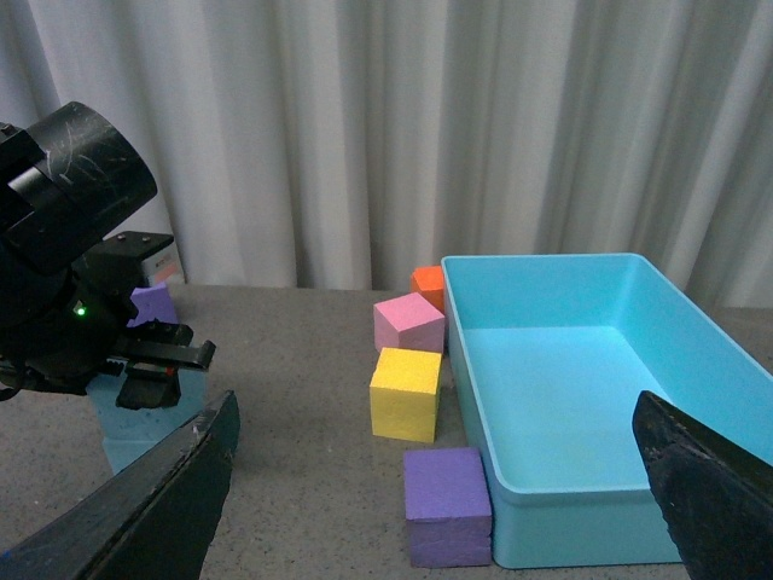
Would the gripper still be short of the purple cube at (447,494) after advancing 25 cm in the direction it points?
[1] No
[2] Yes
Answer: [1]
Where does the purple cube at (447,494) sit, left or right, with respect to the gripper?
[1] right
[2] left
Answer: [1]
How much approach distance remains between the fingertips and the pink cube at (406,323)?
[1] 16.4 cm
[2] 35.3 cm
Answer: [2]
